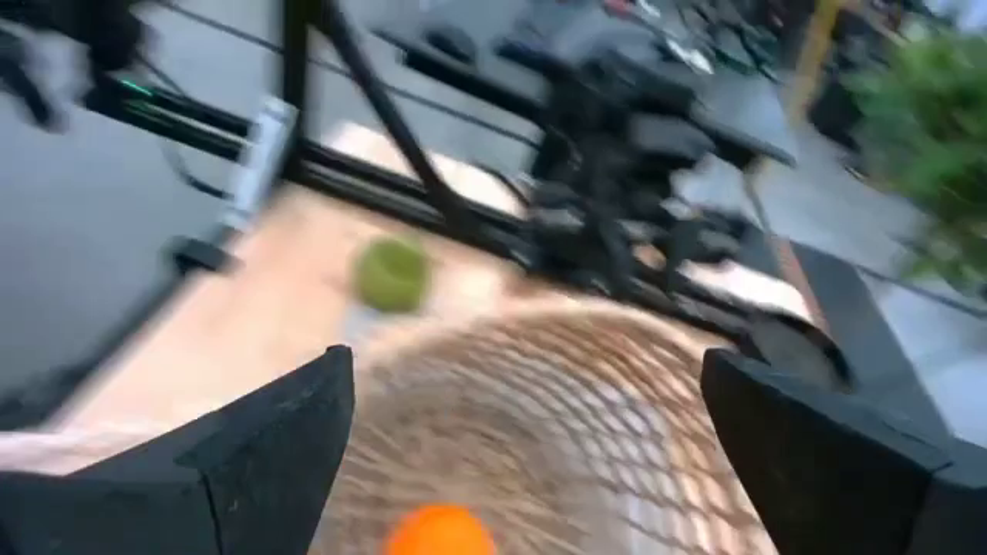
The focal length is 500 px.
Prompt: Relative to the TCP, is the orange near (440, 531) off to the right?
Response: no

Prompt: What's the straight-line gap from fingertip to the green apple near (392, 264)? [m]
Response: 0.399 meters

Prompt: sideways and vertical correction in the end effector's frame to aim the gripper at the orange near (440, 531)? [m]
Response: left: 0.043 meters and down: 0.211 meters

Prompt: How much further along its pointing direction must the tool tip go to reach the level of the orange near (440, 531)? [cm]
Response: 15.0 centimeters

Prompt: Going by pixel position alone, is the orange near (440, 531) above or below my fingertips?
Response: below

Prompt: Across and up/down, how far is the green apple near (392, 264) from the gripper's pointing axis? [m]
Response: left: 0.108 meters and down: 0.102 meters

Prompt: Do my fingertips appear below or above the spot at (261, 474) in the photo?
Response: above

